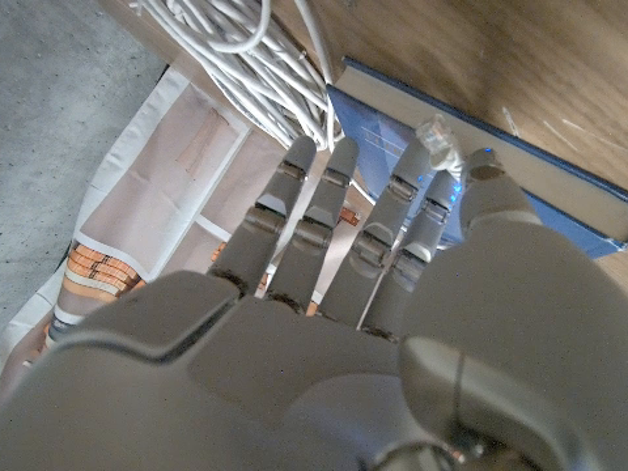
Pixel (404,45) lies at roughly 13.0 centimetres from the camera.
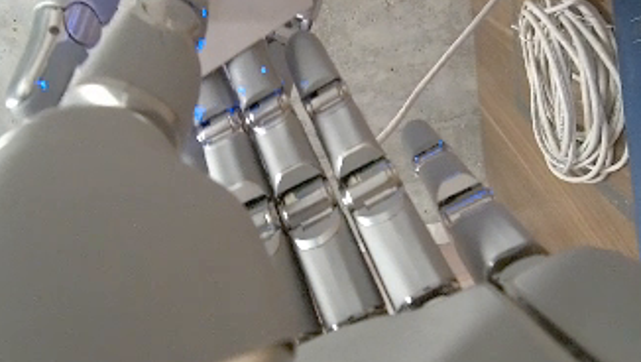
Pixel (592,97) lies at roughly 37.2 centimetres from the camera.
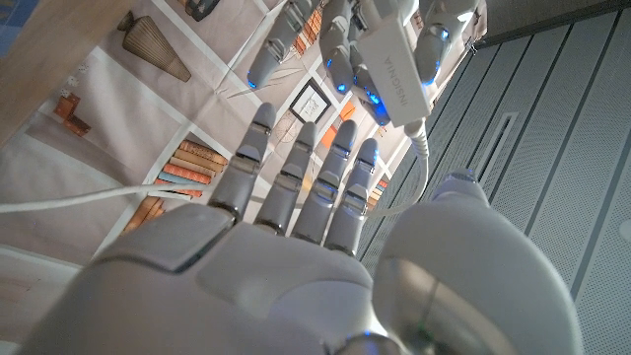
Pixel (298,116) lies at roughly 64.4 centimetres from the camera.
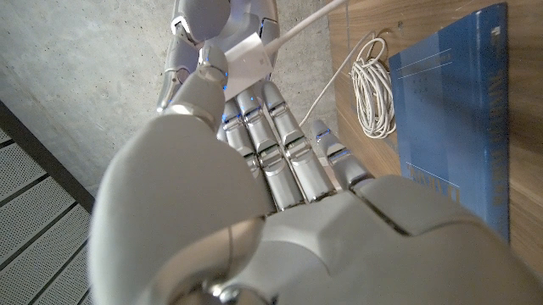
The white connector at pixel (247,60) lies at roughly 11.9 centimetres from the camera.
